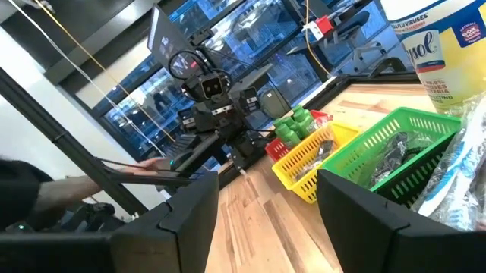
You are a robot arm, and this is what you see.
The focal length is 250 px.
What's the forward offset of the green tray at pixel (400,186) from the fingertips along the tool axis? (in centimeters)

I'd say 14.7 cm.

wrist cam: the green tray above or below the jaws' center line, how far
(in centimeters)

Nudge it 9.6 cm down.

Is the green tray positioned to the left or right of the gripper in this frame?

Hmm, right.

